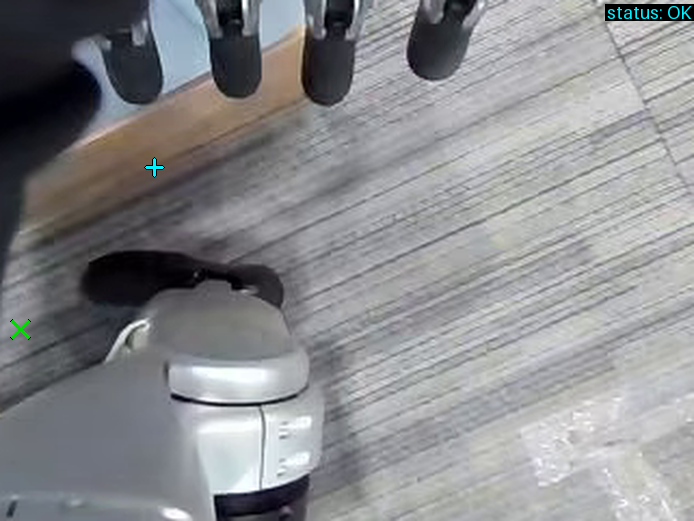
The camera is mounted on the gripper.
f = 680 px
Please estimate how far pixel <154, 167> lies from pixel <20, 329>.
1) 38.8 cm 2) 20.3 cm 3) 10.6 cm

2

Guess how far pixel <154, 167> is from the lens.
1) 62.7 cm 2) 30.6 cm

1

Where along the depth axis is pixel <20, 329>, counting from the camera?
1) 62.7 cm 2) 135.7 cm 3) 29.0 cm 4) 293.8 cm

1

